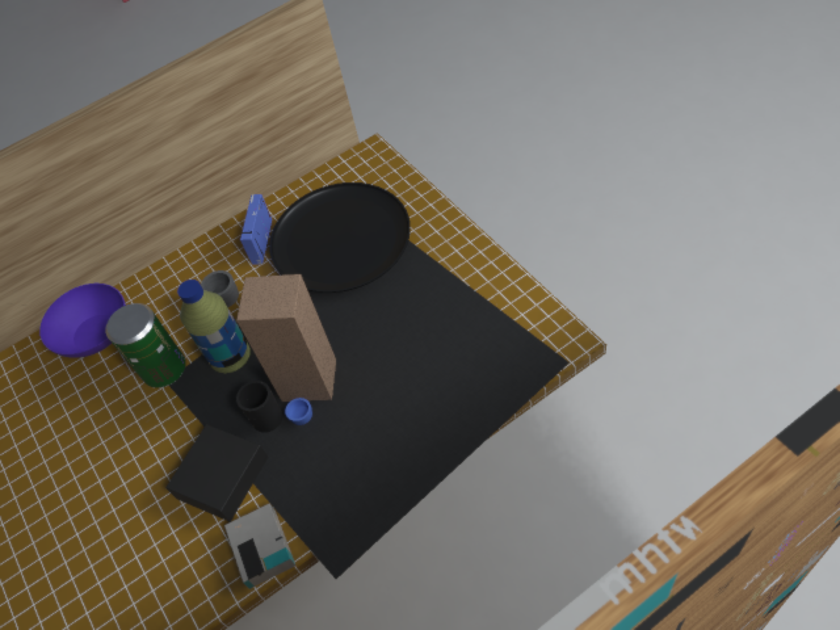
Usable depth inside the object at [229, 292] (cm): 2.8
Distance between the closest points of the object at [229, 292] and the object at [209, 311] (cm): 5.6
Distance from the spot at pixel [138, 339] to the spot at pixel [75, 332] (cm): 23.4
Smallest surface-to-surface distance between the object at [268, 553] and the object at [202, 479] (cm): 1.2
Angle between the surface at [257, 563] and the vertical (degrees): 90
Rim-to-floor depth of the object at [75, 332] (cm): 4.0
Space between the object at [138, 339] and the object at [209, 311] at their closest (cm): 3.2
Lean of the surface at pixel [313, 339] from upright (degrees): 0
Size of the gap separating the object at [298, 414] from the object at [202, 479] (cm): 5.4
